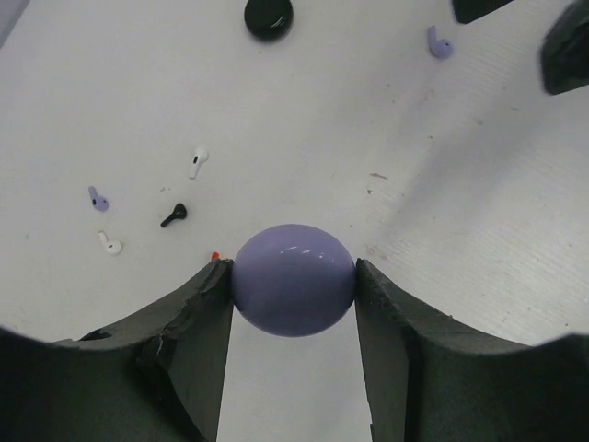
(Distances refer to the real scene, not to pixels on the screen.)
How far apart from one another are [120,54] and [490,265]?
433 mm

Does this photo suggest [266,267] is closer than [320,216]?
Yes

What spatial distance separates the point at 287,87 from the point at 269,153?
0.220 feet

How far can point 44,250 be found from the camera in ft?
1.30

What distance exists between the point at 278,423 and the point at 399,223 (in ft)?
0.69

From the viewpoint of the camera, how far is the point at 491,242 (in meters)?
0.30

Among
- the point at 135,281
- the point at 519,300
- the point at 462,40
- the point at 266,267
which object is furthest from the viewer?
the point at 135,281

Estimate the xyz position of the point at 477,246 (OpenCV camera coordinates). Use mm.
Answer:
(155, 18, 305)

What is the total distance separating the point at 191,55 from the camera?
378 mm

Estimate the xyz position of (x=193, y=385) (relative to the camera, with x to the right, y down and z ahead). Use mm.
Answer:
(-26, 41, 91)

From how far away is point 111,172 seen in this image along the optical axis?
38.6cm

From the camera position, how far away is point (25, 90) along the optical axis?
0.42 meters

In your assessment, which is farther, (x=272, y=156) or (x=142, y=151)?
(x=142, y=151)

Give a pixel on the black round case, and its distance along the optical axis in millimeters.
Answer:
(268, 17), 344 millimeters

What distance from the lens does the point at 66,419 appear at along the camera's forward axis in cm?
4.7

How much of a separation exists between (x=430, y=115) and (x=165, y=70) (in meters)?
0.28

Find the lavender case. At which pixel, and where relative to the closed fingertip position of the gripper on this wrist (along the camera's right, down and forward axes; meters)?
(293, 279), offset (-0.001, 0.002, -0.020)

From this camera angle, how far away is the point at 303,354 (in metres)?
0.33

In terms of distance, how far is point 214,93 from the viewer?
36.8cm
